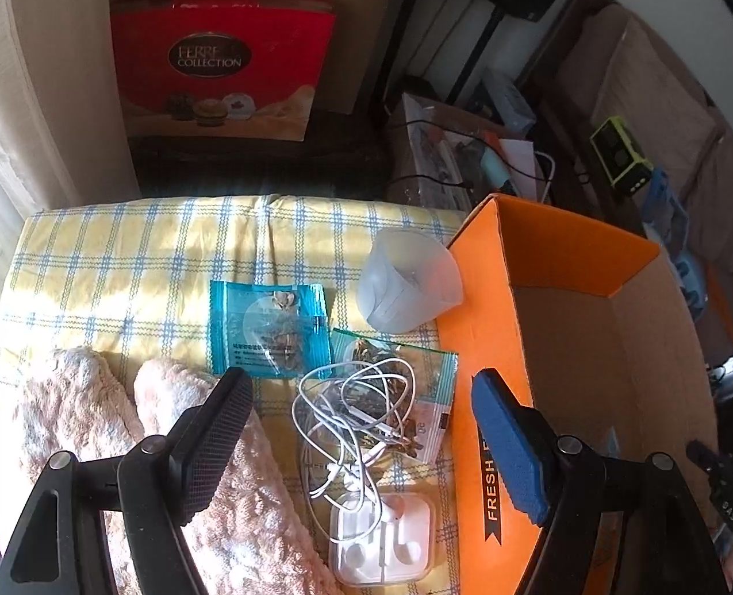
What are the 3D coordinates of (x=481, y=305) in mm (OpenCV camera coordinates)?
(68, 5, 202)

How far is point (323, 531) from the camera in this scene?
0.167m

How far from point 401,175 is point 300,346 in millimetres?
416

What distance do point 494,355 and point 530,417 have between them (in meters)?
0.103

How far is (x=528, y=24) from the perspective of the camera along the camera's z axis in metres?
0.690

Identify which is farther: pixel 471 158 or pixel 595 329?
pixel 471 158

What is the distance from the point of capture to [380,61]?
0.685 metres

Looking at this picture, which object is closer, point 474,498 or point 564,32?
point 474,498

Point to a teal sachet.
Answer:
[269,330]

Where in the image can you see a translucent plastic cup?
(410, 281)

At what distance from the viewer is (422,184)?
0.503m

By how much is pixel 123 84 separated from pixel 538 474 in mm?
590

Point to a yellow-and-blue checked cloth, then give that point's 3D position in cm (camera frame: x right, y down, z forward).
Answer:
[134, 255], at (-16.2, -2.8, 21.0)

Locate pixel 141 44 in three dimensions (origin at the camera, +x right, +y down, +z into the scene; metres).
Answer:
(-0.294, -0.327, 0.304)

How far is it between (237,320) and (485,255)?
15.4cm

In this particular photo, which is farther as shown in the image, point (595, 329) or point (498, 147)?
point (498, 147)

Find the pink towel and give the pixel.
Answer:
(226, 491)

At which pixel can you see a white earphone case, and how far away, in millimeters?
(384, 540), 171 millimeters

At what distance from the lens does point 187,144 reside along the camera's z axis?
0.476 m

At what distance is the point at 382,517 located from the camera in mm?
176

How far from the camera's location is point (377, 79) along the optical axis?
0.721 m

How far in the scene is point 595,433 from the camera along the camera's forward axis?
25.4 centimetres
